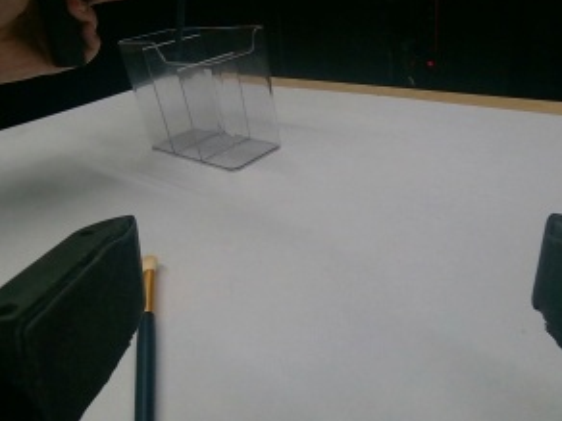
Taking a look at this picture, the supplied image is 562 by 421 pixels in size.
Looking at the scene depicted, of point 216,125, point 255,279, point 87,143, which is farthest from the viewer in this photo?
point 87,143

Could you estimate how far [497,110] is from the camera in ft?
1.250

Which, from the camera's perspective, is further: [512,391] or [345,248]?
[345,248]

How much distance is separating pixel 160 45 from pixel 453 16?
1.697m

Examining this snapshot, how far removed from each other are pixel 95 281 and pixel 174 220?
0.219m

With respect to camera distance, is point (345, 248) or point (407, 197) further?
point (407, 197)

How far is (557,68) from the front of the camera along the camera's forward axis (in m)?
1.429

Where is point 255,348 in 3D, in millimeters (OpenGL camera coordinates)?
(-11, -60, -181)

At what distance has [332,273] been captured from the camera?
217 millimetres

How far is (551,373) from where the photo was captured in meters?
0.149

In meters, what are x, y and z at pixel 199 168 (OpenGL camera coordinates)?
(-0.069, 0.036, -0.361)

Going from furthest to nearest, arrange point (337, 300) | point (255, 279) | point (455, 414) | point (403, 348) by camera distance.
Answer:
point (255, 279)
point (337, 300)
point (403, 348)
point (455, 414)

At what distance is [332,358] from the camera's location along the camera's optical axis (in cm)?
17.1

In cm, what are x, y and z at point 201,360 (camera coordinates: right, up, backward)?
(-3.4, -6.4, -18.0)

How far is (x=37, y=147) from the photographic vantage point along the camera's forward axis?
0.473m

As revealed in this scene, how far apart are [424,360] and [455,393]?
0.055ft

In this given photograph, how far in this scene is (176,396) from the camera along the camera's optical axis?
0.166 m

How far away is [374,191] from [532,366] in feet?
0.501

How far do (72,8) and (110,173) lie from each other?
0.135 m

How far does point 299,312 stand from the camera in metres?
0.196

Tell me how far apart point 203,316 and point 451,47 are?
6.103 ft

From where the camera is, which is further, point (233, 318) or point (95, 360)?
point (233, 318)

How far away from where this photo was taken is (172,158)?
0.388 meters
